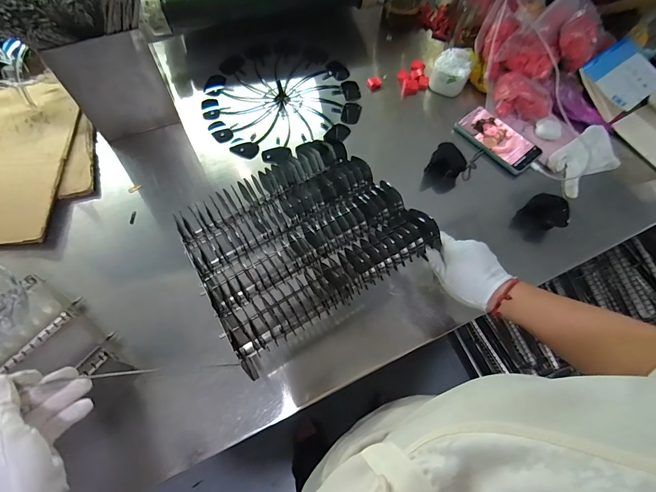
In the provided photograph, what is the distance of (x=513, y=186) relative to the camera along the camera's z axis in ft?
2.314

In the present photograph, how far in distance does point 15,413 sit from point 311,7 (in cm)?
85.6

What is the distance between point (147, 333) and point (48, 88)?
1.761 ft

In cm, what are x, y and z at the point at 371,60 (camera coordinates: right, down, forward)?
(11.2, -48.0, 93.2)

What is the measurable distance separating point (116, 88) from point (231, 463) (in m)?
1.200

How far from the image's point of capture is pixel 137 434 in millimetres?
513

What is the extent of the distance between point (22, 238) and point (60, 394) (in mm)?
404

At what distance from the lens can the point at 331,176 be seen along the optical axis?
565mm

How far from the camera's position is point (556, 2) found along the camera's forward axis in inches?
28.71

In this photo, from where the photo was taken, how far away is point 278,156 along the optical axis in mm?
701

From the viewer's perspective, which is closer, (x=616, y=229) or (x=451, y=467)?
(x=451, y=467)

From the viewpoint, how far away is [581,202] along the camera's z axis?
0.907 metres

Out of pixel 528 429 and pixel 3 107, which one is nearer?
pixel 528 429

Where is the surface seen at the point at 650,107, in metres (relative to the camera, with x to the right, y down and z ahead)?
(0.650, -0.280, 0.738)

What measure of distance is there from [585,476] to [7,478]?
0.368 metres

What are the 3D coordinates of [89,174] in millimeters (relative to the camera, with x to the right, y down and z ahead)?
(-446, -134, 661)

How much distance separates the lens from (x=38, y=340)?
480mm

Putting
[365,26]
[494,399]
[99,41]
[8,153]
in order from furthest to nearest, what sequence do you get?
[365,26]
[8,153]
[99,41]
[494,399]

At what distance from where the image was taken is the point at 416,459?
0.236 m

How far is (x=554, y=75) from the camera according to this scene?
725mm

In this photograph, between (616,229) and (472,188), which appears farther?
(616,229)

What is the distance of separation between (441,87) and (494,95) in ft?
0.354

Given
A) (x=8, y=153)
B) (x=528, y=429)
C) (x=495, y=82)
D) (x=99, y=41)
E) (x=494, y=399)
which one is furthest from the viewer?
(x=495, y=82)
